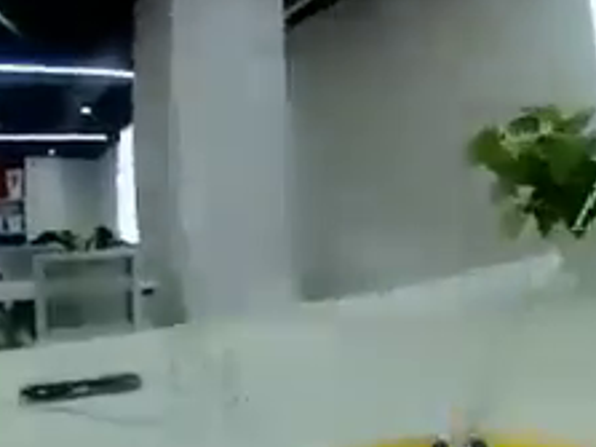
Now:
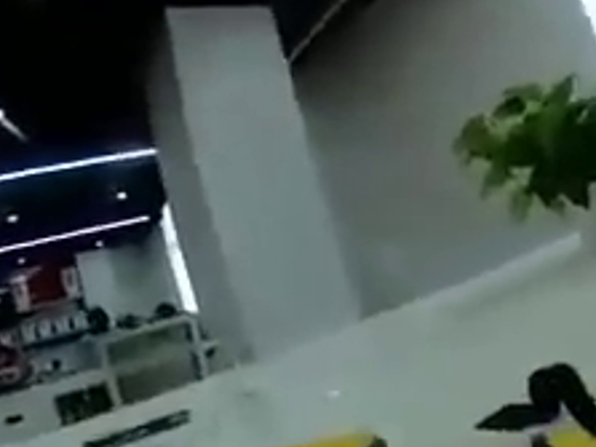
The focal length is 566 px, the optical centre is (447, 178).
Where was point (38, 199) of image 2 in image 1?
[4, 95]
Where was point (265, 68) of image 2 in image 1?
[263, 19]
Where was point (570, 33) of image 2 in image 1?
[576, 60]
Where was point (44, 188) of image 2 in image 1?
[13, 86]
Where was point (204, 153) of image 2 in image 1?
[185, 90]
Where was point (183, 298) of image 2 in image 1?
[123, 226]
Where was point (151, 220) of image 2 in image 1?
[108, 141]
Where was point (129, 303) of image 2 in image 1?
[69, 219]
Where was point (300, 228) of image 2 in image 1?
[261, 188]
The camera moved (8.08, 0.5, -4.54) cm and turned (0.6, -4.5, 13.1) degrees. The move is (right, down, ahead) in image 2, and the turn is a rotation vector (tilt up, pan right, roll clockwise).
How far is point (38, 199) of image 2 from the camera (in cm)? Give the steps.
Same point in image 1: (4, 95)
Lens distortion: too large to triangulate
Depth by eye ≈ 429.0 cm
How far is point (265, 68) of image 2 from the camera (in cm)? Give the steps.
Same point in image 1: (263, 19)
Lens distortion: too large to triangulate
Depth by eye ≈ 306.5 cm
